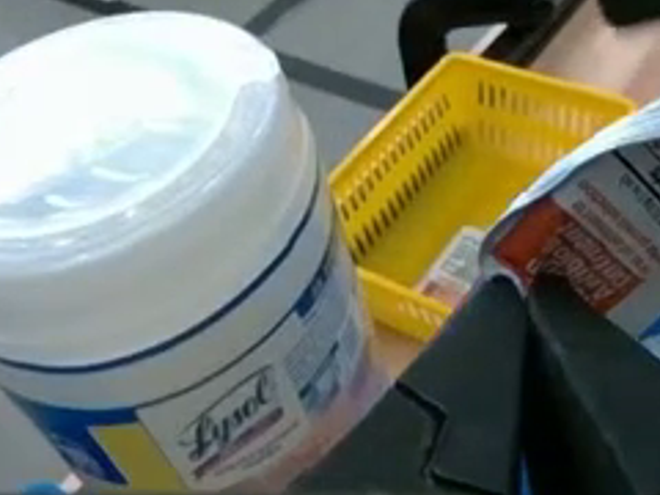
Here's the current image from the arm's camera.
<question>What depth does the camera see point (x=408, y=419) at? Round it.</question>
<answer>approx. 3 inches</answer>
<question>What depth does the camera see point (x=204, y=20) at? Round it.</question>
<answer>approx. 10 inches</answer>
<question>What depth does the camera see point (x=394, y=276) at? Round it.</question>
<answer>approx. 18 inches</answer>
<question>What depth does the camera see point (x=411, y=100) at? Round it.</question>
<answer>approx. 18 inches</answer>
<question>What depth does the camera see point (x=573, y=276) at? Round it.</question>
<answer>approx. 4 inches</answer>
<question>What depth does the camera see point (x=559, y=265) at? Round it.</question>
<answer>approx. 4 inches</answer>
